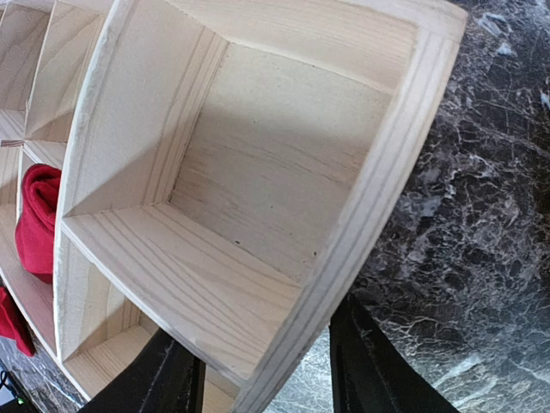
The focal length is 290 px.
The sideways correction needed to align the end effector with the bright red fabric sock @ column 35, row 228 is 9.1cm left.
